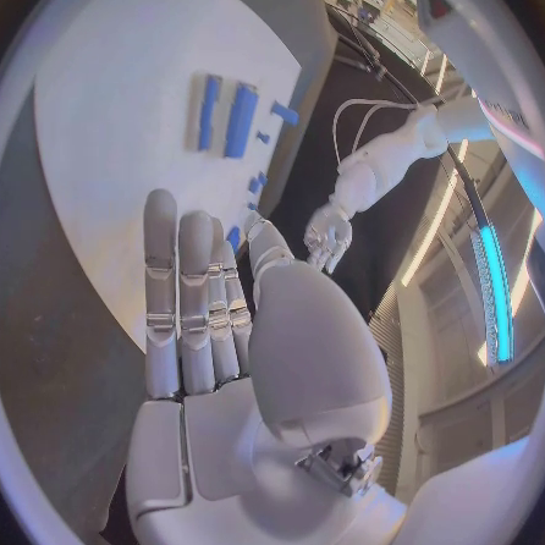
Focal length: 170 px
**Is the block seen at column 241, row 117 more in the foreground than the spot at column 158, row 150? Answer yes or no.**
no

